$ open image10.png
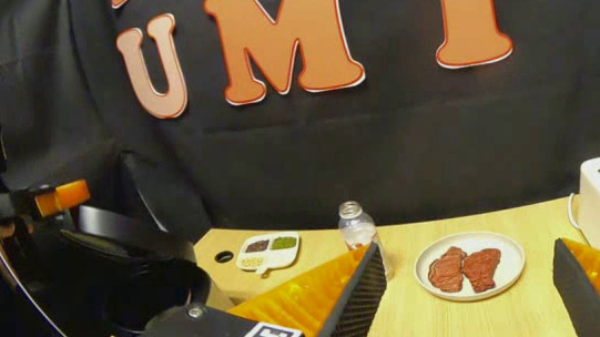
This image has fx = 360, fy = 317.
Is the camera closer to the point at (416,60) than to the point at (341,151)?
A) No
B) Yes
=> B
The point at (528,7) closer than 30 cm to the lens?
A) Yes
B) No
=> B
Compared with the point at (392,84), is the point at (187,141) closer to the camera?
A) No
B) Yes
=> A
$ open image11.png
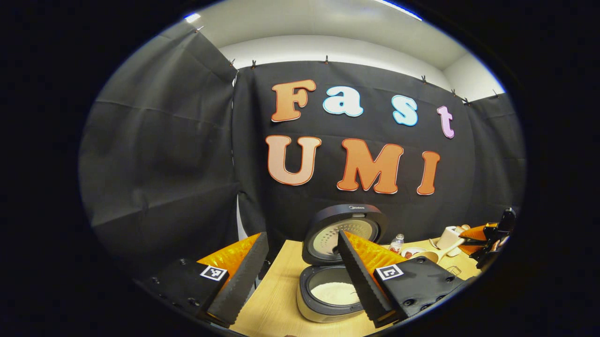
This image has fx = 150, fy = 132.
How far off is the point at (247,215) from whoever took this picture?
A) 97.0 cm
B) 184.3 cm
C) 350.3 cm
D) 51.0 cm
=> A
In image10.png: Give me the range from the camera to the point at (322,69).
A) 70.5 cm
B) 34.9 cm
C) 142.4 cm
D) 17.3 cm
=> A
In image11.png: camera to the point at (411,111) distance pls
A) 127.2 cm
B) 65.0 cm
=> B
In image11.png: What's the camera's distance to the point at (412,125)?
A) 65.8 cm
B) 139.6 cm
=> A
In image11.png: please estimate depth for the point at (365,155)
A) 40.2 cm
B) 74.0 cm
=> B
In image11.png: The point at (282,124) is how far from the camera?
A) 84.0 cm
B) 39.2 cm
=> A
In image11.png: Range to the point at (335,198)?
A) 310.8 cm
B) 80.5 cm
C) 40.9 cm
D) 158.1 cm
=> B
